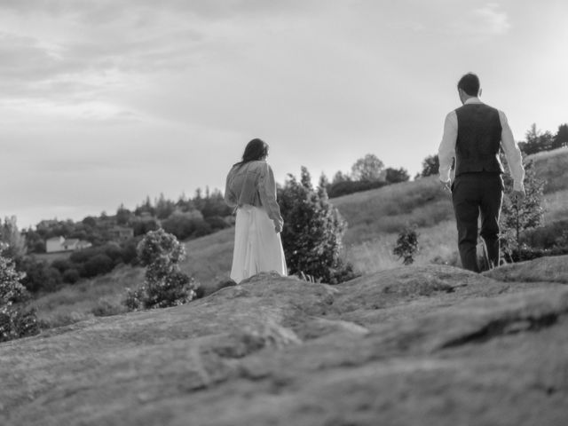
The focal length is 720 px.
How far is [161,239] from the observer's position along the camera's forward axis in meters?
21.6

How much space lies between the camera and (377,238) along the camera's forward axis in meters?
34.3

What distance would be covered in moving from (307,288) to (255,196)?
5694 millimetres

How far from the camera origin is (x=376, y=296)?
13.0ft

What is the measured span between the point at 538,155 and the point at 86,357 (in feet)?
141

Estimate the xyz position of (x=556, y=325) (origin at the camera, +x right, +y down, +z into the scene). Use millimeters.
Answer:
(828, 341, 2195)

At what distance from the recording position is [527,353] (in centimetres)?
202

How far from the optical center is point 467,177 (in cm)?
802

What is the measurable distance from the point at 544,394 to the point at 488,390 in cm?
17

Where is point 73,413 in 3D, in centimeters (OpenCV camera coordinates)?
(-69, 66, 238)

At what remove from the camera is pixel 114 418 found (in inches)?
84.1

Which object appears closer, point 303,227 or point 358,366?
point 358,366

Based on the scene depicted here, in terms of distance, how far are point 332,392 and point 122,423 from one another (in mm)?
646

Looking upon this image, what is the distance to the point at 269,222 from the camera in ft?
33.2

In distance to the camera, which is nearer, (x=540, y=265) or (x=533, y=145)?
(x=540, y=265)

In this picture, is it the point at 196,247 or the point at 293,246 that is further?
the point at 196,247

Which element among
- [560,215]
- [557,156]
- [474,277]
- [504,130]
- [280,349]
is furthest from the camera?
[557,156]

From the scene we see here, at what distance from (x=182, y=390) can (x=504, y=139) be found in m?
6.67

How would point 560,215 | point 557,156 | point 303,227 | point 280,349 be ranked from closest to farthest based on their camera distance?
1. point 280,349
2. point 303,227
3. point 560,215
4. point 557,156

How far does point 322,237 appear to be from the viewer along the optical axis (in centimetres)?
1947

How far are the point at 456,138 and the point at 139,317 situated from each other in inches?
190

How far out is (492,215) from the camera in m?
8.00

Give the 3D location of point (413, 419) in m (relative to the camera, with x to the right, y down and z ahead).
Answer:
(0.31, 0.49, 1.72)
